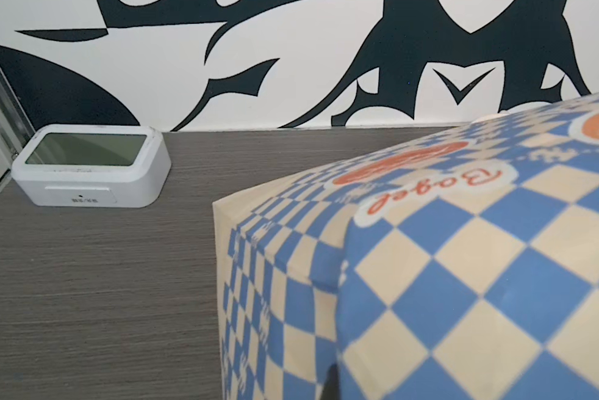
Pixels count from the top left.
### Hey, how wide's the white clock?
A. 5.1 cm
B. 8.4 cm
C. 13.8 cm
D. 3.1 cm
B

